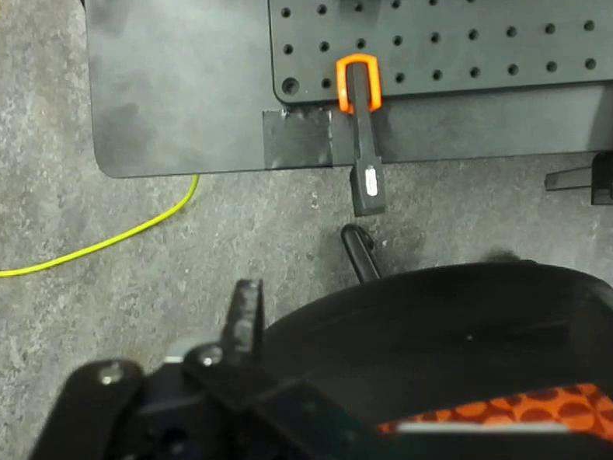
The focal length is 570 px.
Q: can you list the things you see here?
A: there's a dark table with a perforated plate on it, a black and orange clamp, a yellow cable, a curved black shell with an orange patterned part, and some blurry black gripper parts.
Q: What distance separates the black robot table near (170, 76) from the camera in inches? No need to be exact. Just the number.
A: 16
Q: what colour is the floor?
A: mottled grey
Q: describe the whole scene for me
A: the camera looks down at the edge of a dark table, where a black and orange clamp sits at the edge of a plate full of holes. a yellow cable runs across the mottled grey floor on the left. a big curved black shell with an orange patterned part fills the lower right, and blurry black gripper parts show at the bottom left.
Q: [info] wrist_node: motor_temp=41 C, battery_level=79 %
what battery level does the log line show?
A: the log line shows a battery level of 79 %.
